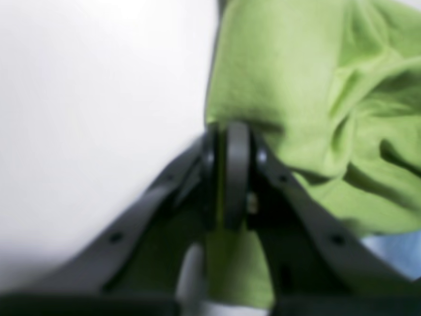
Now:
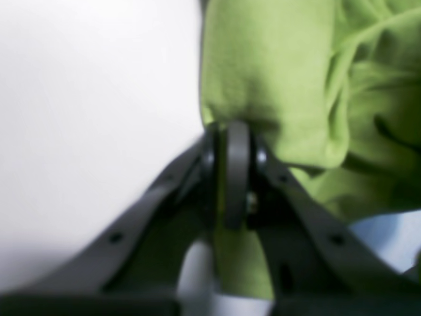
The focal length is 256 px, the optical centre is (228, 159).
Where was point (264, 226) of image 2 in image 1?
on the gripper
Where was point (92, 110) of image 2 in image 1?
[153, 116]
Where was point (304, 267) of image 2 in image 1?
on the gripper
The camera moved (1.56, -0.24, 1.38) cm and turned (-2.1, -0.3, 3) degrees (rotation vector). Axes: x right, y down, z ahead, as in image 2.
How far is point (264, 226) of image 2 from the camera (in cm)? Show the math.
In image 1: it moves with the camera, so can't triangulate
Depth ~ 9.0 cm
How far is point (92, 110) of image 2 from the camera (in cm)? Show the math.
In image 1: (153, 116)
Lens distortion: small
Without the rotation = (153, 116) rotated by (2.1, 0.3, -3) degrees = (152, 110)
Parallax in x = 152 - 92 = 60 px
Pixels from centre = 152 - 228 = -76 px
Depth = (focal length * move right - pixels from centre * move ahead) / parallax = (256 * 1.56 - (-76) * 1.38) / 60 = (399.36 - (-104.88)) / 60 = 504.24 / 60 = 8.4 cm
